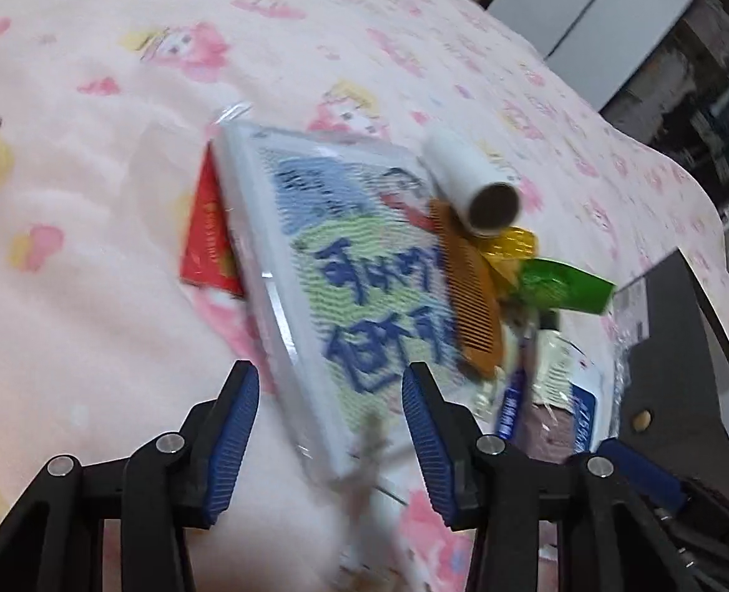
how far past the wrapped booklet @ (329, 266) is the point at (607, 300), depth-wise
~0.046 m

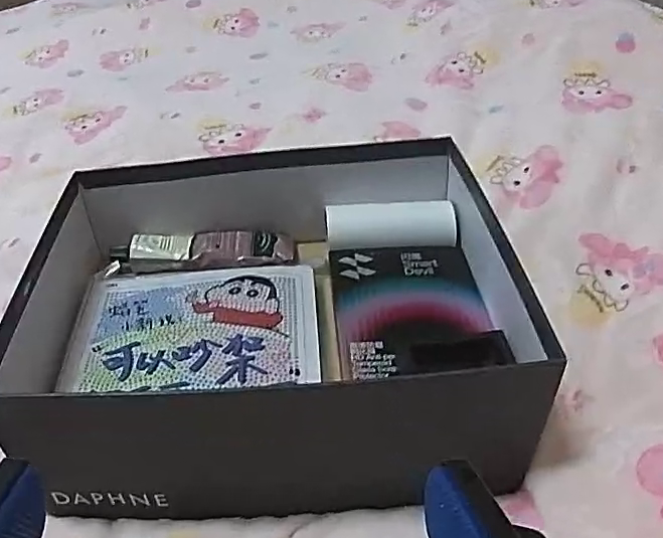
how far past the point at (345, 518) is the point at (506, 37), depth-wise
~0.401 m

